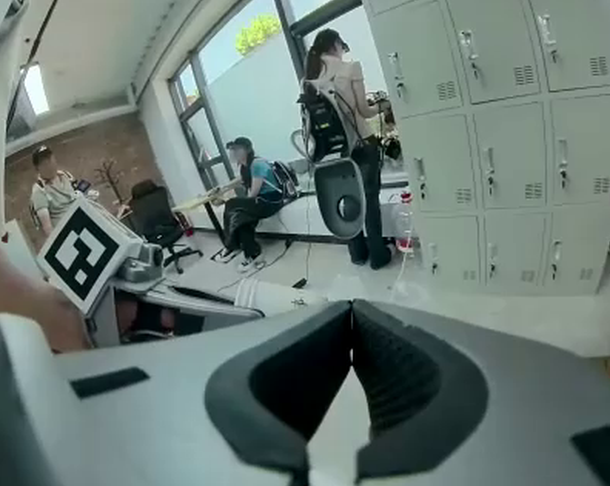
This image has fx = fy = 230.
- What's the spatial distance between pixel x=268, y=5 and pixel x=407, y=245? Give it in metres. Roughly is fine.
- 2.5 meters.
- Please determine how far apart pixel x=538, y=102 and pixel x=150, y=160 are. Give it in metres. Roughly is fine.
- 5.3 meters.
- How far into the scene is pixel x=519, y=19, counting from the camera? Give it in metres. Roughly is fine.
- 0.3 meters.
